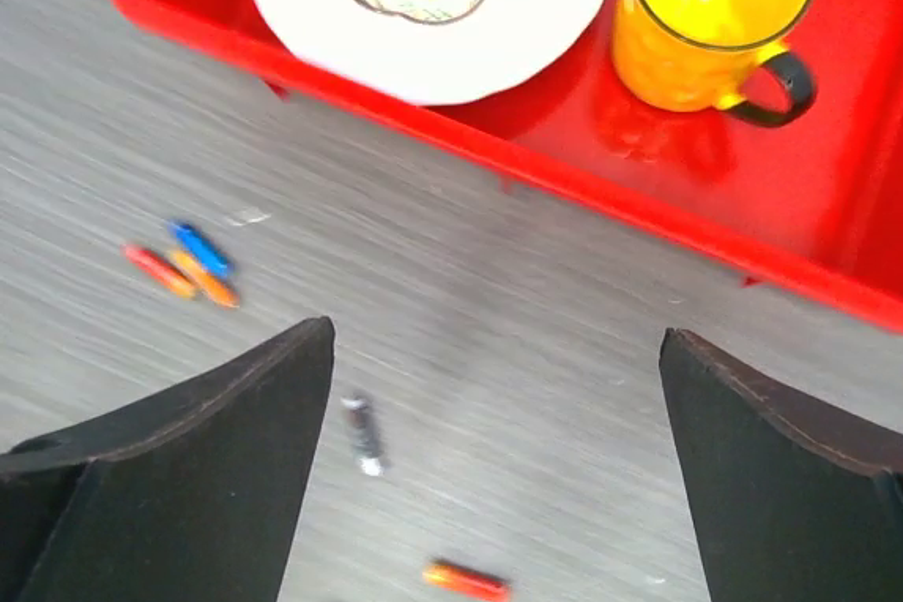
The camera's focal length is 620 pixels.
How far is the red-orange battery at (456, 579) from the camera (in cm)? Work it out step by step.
True size ≈ 4.6 cm
Edge pixels: (426, 570), (509, 595)
Apparent size = √((509 - 426)² + (595 - 570)²) = 87 px
Distance from the camera = focal length × true size / apparent size = 620 × 4.6 / 87 = 32.8 cm
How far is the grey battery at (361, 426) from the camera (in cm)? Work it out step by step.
True size ≈ 4.3 cm
Edge pixels: (355, 396), (373, 475)
Apparent size = √((373 - 355)² + (475 - 396)²) = 81 px
Distance from the camera = focal length × true size / apparent size = 620 × 4.3 / 81 = 32.9 cm
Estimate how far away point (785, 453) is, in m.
0.08
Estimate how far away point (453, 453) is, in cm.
34.0
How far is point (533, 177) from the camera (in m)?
0.28
